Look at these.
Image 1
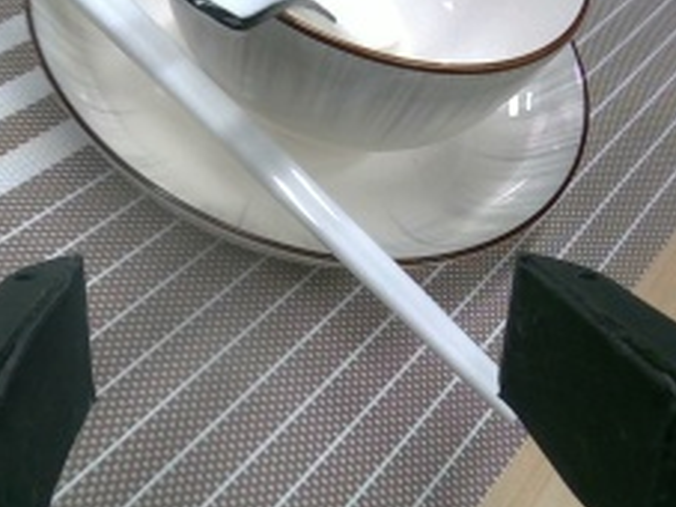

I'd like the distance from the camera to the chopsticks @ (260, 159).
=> About 15.3 cm from the camera.
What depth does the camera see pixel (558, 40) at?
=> Its depth is about 16.0 cm.
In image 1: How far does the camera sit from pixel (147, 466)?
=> Depth: 15.2 cm.
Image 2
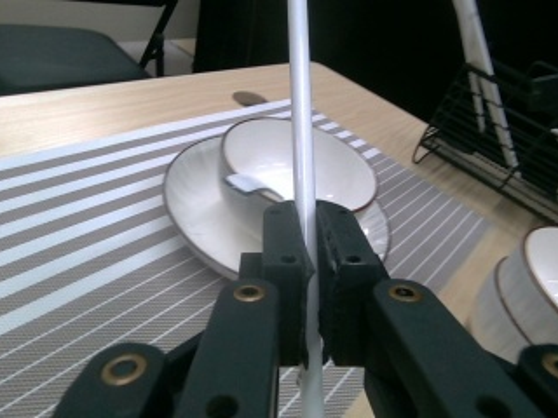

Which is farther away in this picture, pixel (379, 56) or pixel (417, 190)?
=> Pixel (379, 56) is further.
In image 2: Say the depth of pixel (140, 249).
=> 26.0 cm or so.
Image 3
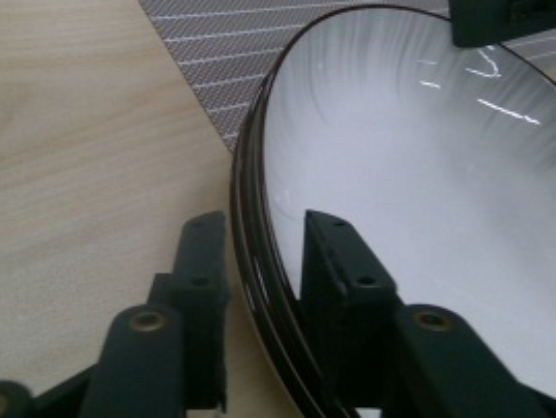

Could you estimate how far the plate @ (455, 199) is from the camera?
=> Depth: 20.2 cm.
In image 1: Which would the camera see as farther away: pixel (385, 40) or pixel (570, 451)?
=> I think pixel (385, 40).
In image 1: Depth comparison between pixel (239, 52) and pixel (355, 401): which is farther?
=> Pixel (355, 401), by depth.
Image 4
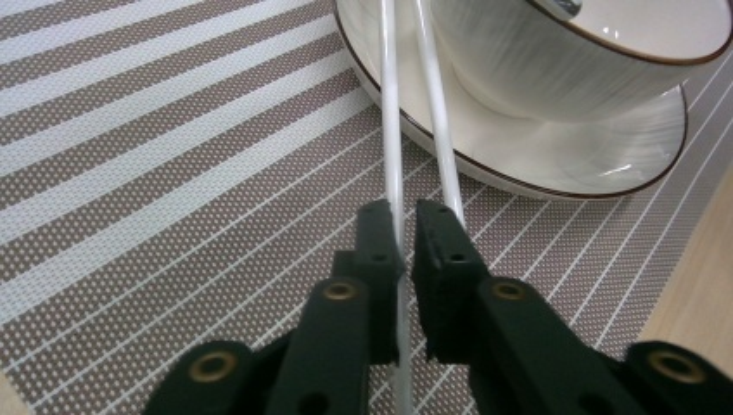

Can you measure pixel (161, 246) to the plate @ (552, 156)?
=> The distance is about 17.0 cm.
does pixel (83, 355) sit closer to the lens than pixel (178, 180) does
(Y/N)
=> Y
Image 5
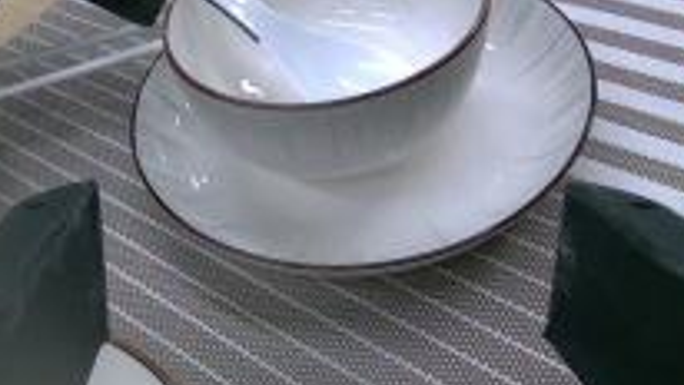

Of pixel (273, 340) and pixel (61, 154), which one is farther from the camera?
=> It's pixel (61, 154).
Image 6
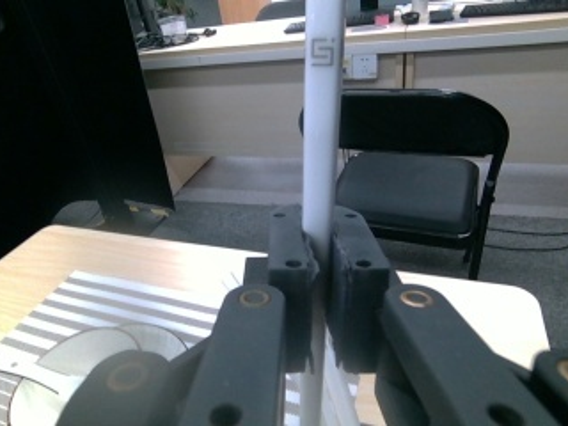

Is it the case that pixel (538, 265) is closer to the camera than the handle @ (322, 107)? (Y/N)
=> N
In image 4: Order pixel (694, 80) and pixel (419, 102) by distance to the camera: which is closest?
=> Pixel (419, 102) is nearer.
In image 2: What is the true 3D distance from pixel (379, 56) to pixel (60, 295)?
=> My estimate is 107.9 cm.
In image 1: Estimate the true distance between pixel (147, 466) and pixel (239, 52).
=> Just about 10.2 cm.
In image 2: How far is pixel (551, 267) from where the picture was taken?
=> Depth: 26.7 cm.
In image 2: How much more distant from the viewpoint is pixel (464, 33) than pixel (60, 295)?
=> Estimated 15.8 cm.
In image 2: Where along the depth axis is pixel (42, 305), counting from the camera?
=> I'd estimate 21.1 cm.
